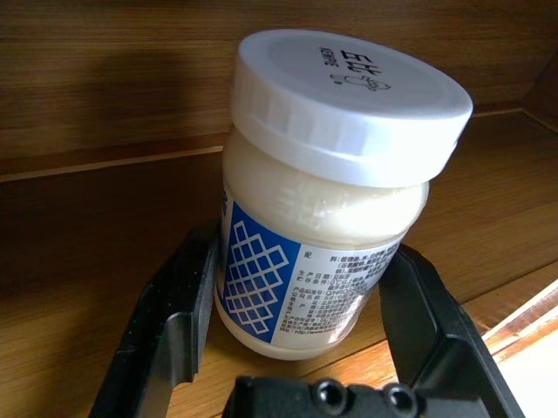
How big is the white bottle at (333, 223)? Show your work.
Actual size ≈ 9.4 cm
Edges: (315, 354), (360, 40)
Size in pixels = sqrt((360 - 315)^2 + (354 - 40)^2) = 317 px
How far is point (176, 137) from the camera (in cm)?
19.4
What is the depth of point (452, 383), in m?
0.07
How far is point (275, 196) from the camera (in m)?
0.07
